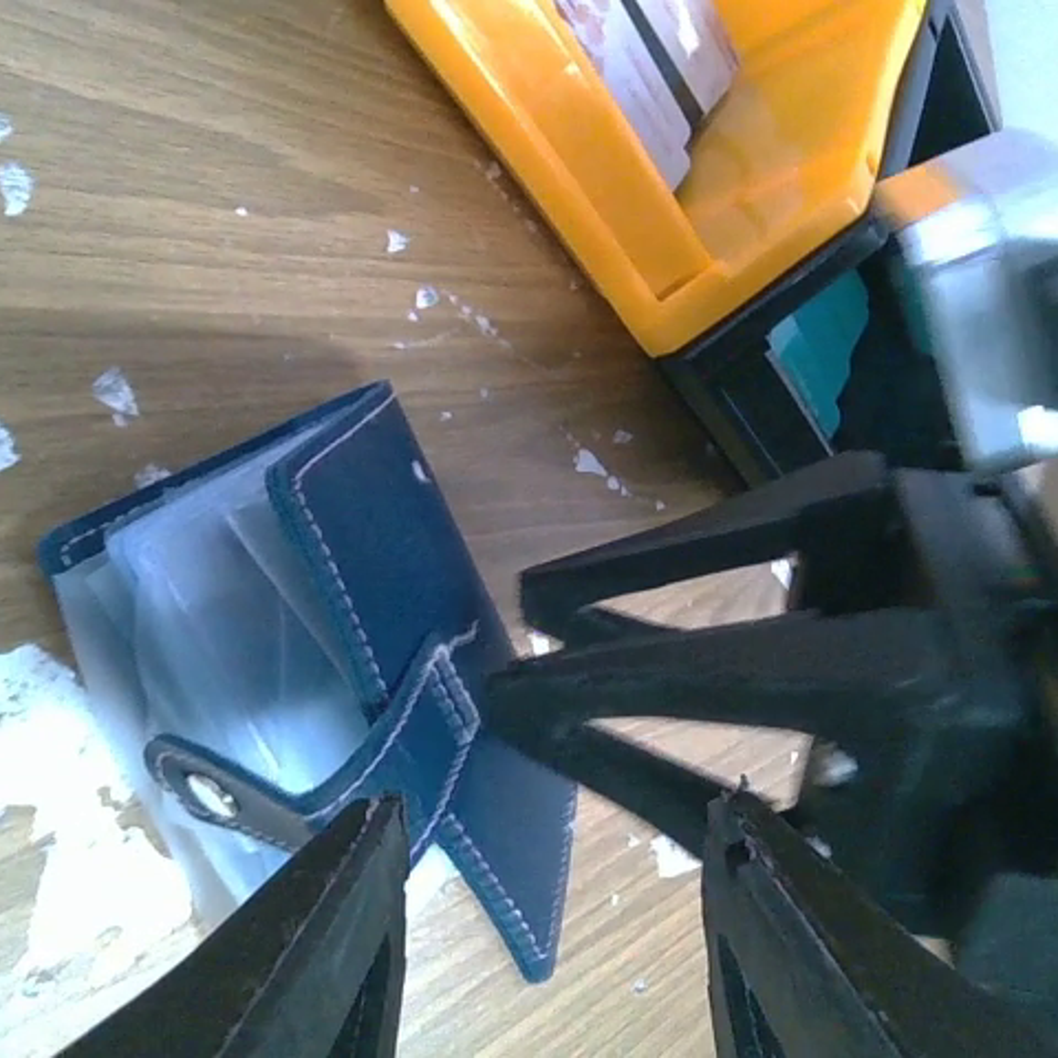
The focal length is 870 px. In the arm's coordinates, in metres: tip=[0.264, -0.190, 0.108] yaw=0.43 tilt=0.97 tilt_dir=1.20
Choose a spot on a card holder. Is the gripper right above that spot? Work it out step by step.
Card holder: at (283, 627)
Going straight down, the gripper lands at: (277, 801)
Offset right in the image ≈ 0.010 m
Offset up in the image ≈ 0.029 m
Image right, in the arm's axes = (cos(yaw), sin(yaw)) = (cos(0.43), sin(0.43)) = (0.909, 0.417)
Image up, in the arm's axes = (-sin(yaw), cos(yaw)) = (-0.417, 0.909)
Move = offset right × image right + offset up × image up = 0.010 × (0.909, 0.417) + 0.029 × (-0.417, 0.909) = (-0.003, 0.031) m
Goal = tip + move = (0.264, -0.190) + (-0.003, 0.031) = (0.261, -0.159) m
Distance to move = √((-0.003)² + 0.031²) = 0.031 m
Lined up (within 0.02 m)? 0.031 ≥ 0.02, so no
